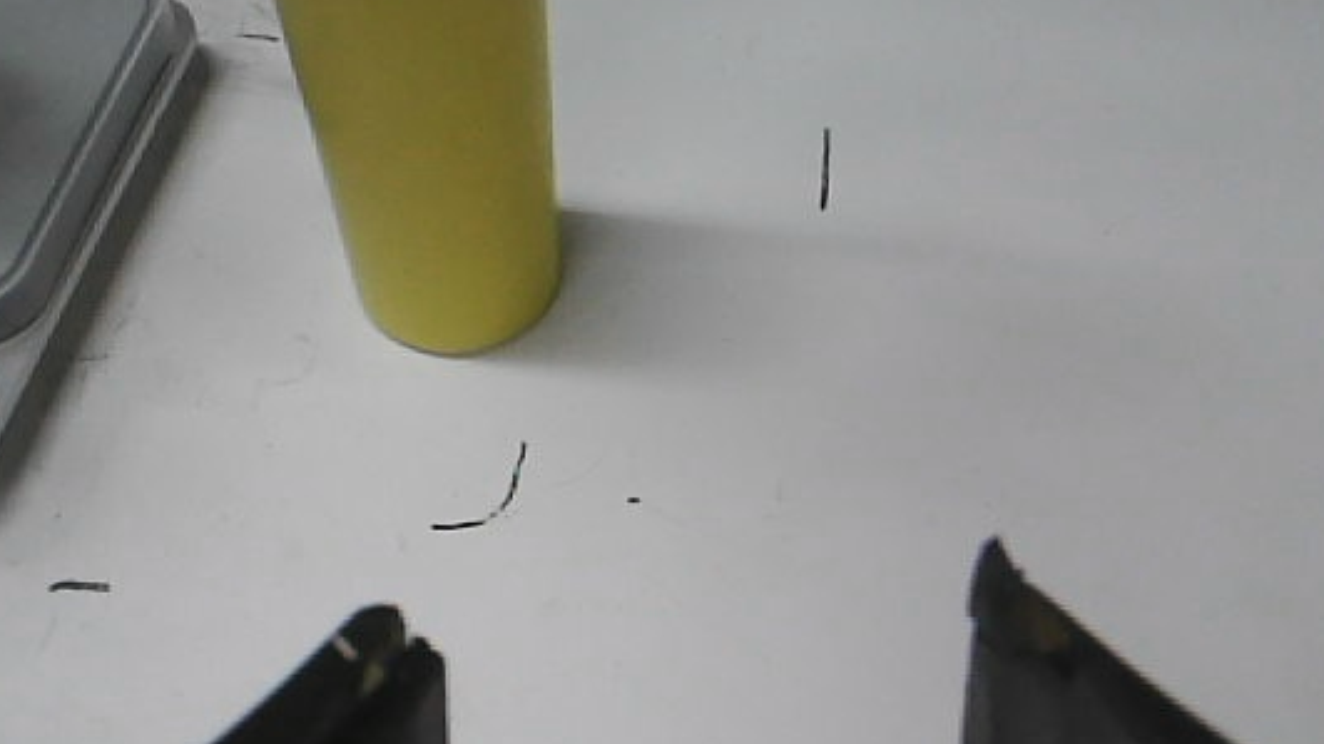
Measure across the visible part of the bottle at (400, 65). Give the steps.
Actual size ≈ 5.9 cm
Edge pixels: (296, 71), (545, 57)
Apparent size = √((545 - 296)² + (71 - 57)²) = 249 px
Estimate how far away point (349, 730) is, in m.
0.089
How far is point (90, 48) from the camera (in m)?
0.387
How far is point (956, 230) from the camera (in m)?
0.414
